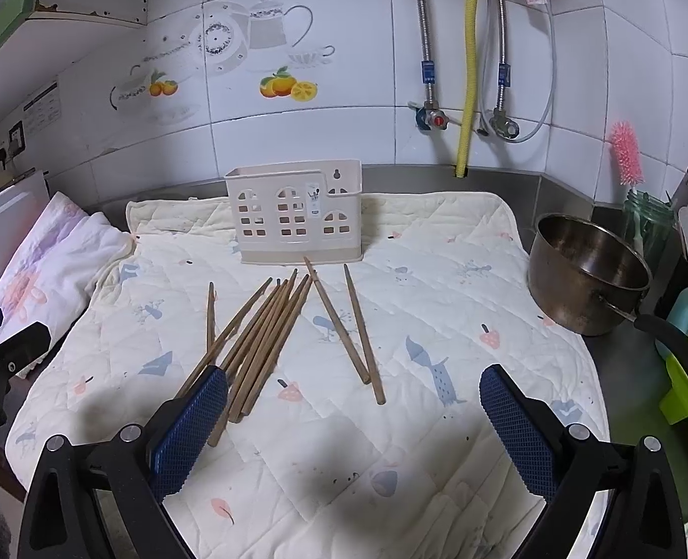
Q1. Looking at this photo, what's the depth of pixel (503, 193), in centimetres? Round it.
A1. It's roughly 53 centimetres from the lens.

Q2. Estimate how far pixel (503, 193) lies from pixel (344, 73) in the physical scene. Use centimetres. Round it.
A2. 37 centimetres

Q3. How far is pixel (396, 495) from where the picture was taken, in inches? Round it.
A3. The camera is 7 inches from pixel (396, 495).

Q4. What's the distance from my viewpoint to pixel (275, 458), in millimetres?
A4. Approximately 213 millimetres.

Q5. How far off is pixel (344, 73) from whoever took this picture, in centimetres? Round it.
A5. Estimated at 44 centimetres.

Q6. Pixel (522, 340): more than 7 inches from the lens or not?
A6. yes

